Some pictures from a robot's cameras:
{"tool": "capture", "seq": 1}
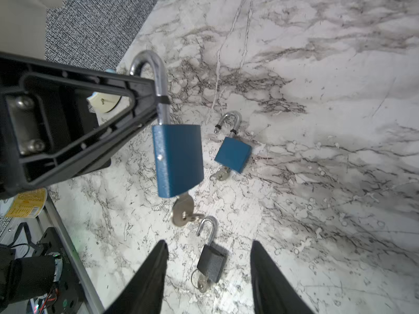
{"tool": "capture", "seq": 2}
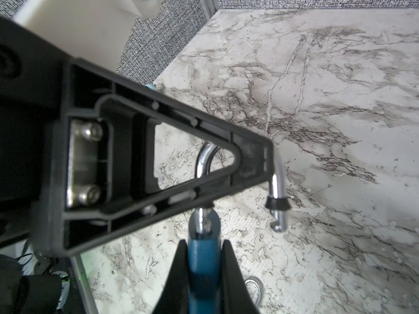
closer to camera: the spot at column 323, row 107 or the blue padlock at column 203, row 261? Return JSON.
{"result": "blue padlock at column 203, row 261"}

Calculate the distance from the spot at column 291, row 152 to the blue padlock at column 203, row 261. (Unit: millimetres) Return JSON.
{"result_mm": 245}

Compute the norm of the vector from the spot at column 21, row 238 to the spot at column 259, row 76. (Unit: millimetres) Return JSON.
{"result_mm": 401}

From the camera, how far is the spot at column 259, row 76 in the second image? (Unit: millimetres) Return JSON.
{"result_mm": 371}

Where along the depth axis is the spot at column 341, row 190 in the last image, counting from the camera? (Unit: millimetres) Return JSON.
{"result_mm": 228}

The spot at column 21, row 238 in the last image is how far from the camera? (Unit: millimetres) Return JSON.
{"result_mm": 63}

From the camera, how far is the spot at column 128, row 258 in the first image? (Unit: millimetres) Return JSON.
{"result_mm": 291}

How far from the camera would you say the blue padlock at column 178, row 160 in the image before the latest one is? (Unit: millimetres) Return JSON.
{"result_mm": 90}

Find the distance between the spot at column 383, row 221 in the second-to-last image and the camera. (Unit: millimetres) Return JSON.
{"result_mm": 171}

